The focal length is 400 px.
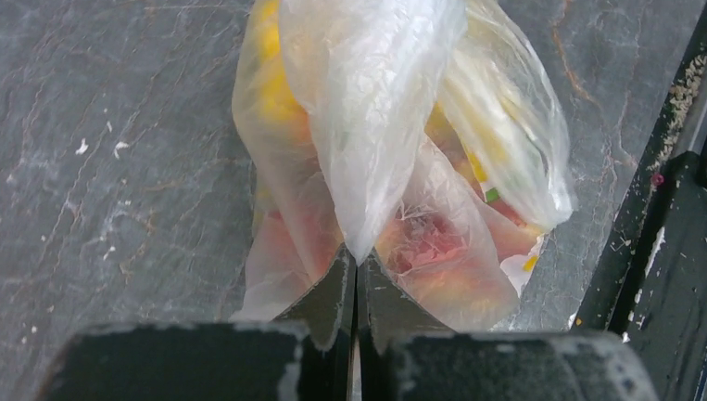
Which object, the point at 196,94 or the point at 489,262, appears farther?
the point at 196,94

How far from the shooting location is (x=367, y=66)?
13.0 centimetres

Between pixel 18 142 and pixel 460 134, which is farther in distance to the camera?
pixel 18 142

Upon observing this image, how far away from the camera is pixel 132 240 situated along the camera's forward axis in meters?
0.262

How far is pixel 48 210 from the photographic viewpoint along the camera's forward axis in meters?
0.263

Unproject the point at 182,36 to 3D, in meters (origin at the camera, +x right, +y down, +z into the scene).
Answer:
(-0.131, -0.125, 0.310)

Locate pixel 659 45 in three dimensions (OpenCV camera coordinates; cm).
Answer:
(27.9, -14.0, 35.6)

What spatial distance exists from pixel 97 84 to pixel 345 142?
0.833 feet

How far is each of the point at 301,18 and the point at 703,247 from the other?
34.2 centimetres

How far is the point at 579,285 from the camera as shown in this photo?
0.923 ft

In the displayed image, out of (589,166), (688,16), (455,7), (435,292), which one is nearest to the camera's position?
(455,7)

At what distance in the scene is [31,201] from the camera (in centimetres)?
26.3

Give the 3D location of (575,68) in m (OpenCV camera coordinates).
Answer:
(0.191, -0.113, 0.338)

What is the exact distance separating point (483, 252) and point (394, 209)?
63 mm

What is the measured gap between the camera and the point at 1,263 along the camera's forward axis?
9.86 inches

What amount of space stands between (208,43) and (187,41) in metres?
0.016

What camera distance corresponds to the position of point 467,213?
17.1 cm

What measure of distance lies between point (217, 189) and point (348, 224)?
178 mm

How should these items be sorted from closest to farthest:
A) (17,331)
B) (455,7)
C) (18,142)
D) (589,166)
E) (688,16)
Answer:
1. (455,7)
2. (17,331)
3. (18,142)
4. (589,166)
5. (688,16)

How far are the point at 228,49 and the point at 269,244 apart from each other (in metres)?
0.159

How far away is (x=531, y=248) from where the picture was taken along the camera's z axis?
20.0 centimetres

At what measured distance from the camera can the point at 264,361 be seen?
0.103ft

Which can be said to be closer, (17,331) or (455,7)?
(455,7)
